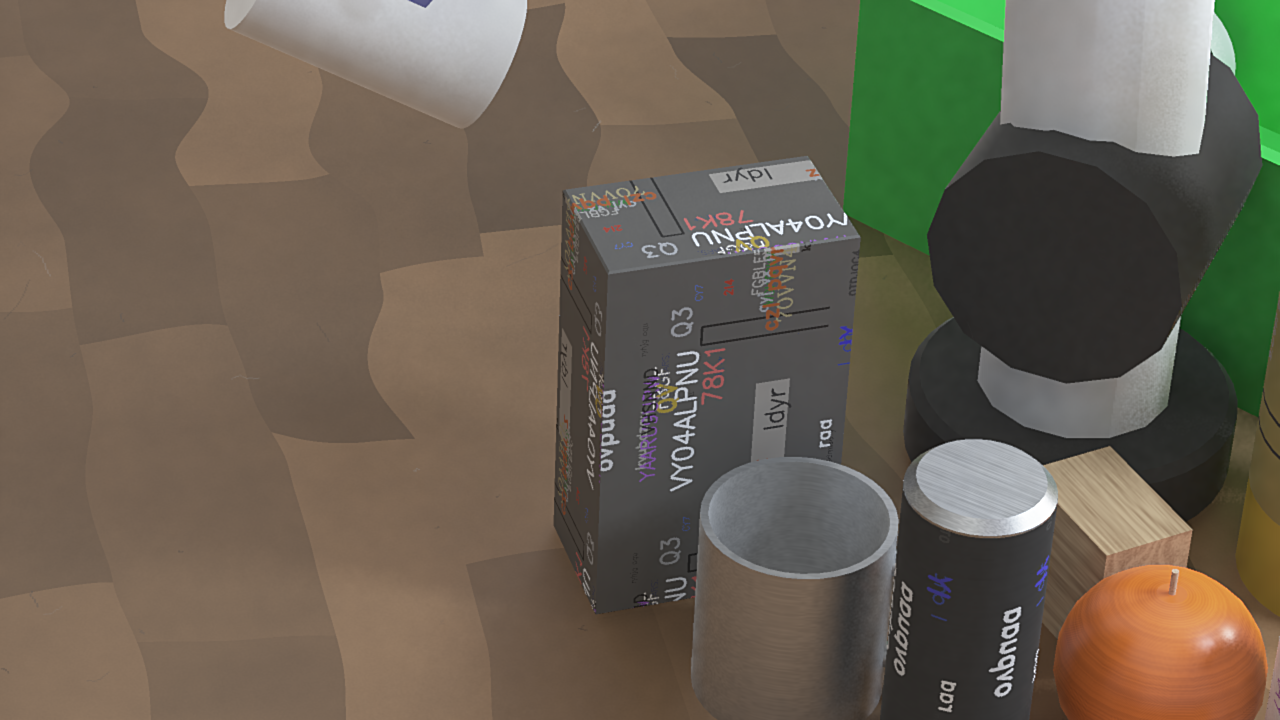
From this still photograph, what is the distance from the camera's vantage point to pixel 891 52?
5.037 feet

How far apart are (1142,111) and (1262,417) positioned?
12.9 centimetres

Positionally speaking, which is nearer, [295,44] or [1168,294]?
[1168,294]

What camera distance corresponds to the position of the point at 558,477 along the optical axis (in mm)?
1385

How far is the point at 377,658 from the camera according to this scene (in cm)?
133.7

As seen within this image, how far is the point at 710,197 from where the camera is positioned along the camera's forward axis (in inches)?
51.67

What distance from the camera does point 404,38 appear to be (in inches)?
57.32

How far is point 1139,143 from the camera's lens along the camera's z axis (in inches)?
52.36

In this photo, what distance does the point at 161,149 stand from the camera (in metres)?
1.621

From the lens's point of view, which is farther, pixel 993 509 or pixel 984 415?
pixel 984 415

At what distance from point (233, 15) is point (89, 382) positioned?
163 millimetres

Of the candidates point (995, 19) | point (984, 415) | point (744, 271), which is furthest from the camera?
point (995, 19)

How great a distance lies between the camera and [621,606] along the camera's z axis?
4.472ft

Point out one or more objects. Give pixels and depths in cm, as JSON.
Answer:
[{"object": "mug", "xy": [793, 619], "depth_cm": 127.3}]

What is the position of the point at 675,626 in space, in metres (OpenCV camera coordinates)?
(0.014, 0.102, 1.358)

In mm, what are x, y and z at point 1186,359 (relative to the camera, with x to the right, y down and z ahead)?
(223, 0, 1454)

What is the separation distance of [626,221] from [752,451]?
0.105 m

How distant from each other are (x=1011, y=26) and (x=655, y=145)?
13.04 inches
